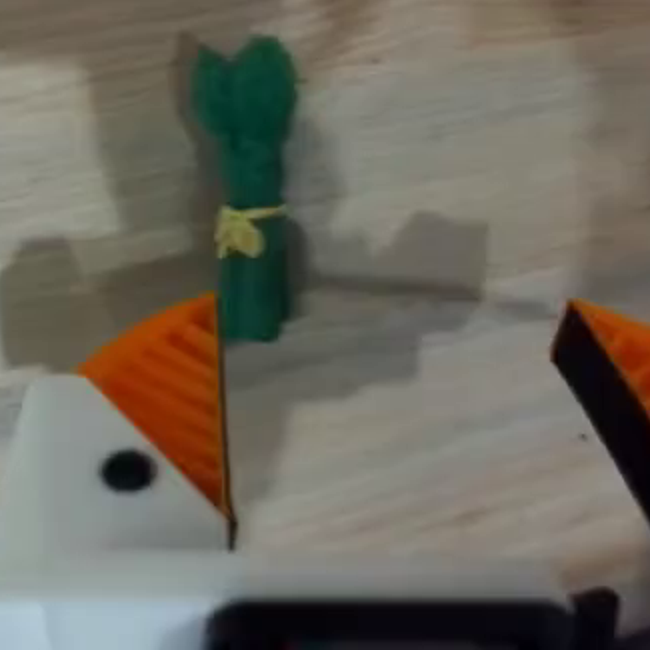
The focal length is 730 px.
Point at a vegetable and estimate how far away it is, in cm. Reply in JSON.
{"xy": [249, 179], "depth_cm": 23.3}
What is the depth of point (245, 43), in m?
0.240
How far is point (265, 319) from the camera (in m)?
0.246
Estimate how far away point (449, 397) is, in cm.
31.0
